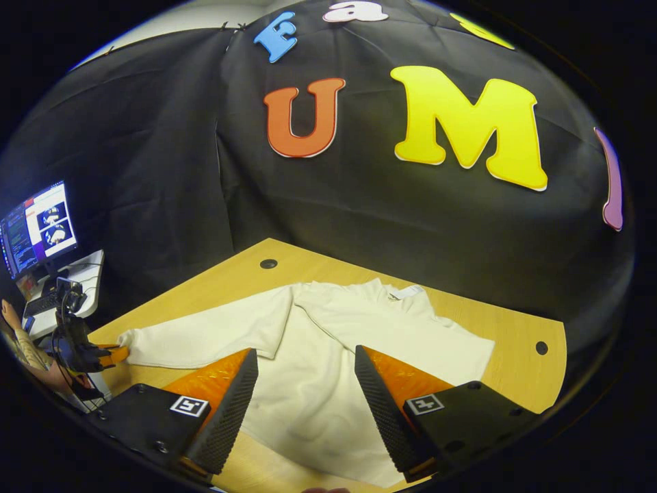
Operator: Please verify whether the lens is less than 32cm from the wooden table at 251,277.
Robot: no
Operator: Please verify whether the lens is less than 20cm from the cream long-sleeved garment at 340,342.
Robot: no
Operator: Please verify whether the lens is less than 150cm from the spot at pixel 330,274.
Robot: yes
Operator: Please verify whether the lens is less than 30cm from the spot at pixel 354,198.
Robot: no
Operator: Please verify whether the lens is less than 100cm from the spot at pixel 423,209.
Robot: yes
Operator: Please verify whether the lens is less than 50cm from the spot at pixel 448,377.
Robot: yes
